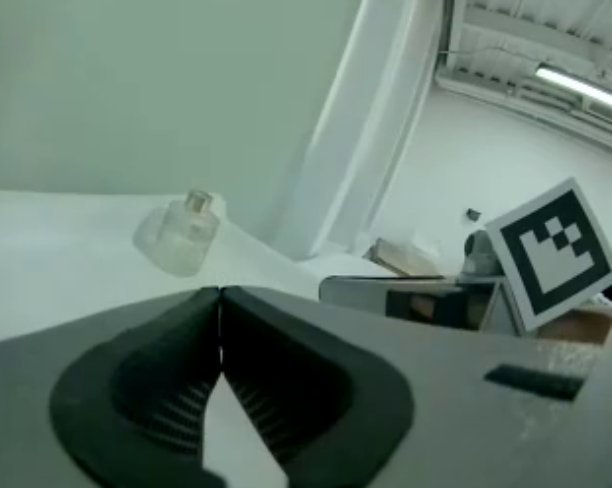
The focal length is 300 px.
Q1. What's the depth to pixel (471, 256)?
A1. 21.8 cm.

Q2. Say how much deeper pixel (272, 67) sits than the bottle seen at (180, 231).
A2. 36.2 cm.

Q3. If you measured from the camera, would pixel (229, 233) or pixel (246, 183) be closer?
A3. Pixel (229, 233).

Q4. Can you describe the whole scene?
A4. A black two-fingered gripper fills the bottom of the view, and a small see-through bottle stands on a white surface beyond it. To the right is a tilted card with a black-and-white square pattern, near some cluttered items. Behind are pale walls, and a ceiling with a lit strip light is visible at the top right.

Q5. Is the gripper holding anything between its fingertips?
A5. No, the fingertips are empty.

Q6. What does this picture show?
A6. A dark gripper points toward a small clear bottle on a white surface, with a black-and-white square marker off to the right.

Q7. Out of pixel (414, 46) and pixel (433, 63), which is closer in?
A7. Pixel (414, 46).

